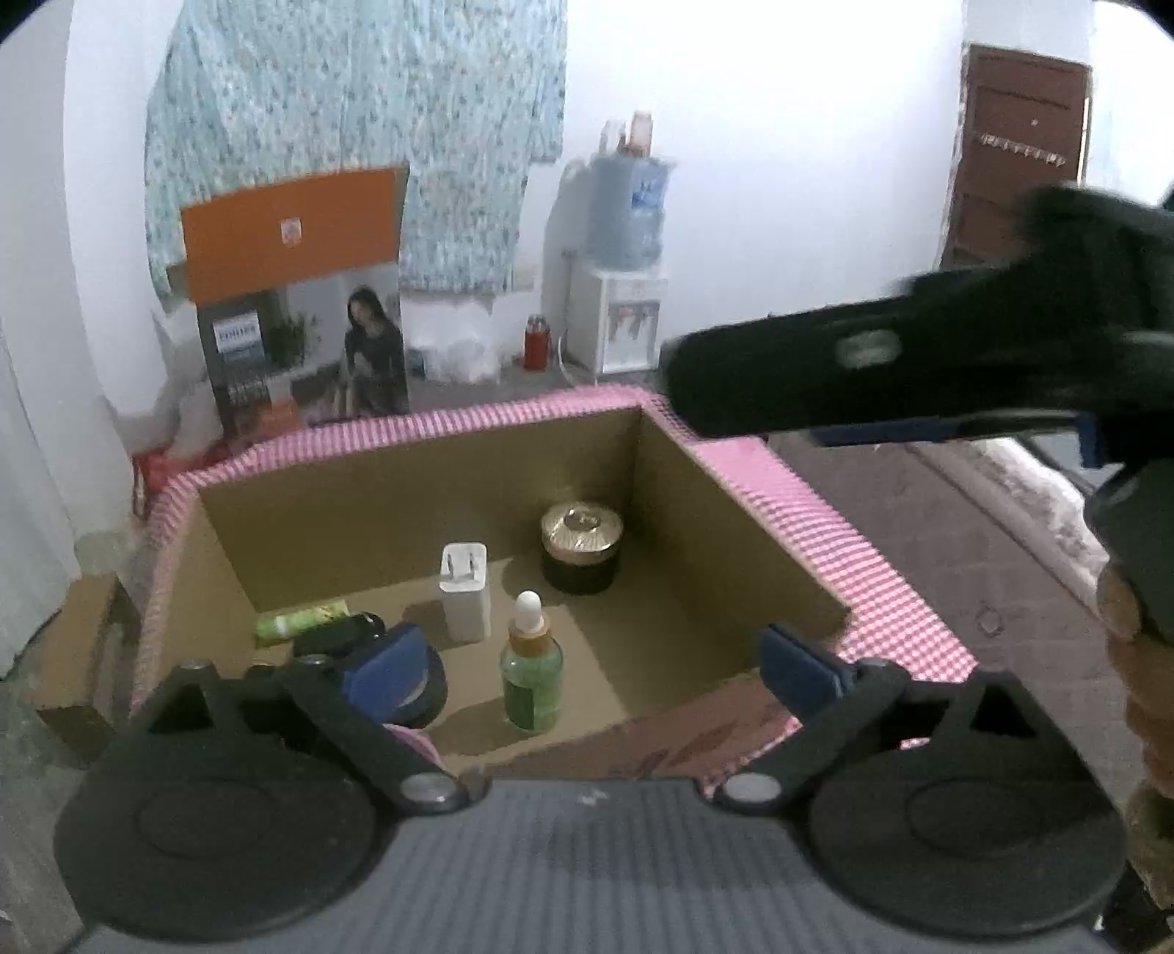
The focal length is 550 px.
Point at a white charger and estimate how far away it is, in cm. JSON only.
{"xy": [464, 602], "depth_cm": 33.1}
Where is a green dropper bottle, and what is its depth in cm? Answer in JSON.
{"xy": [533, 676], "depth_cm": 26.7}
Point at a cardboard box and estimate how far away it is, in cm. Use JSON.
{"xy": [412, 507], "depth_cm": 36.2}
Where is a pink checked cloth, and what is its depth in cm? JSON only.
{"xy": [822, 529], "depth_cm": 47.6}
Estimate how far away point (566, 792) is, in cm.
6.1
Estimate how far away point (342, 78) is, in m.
1.197
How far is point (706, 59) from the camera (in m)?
1.553
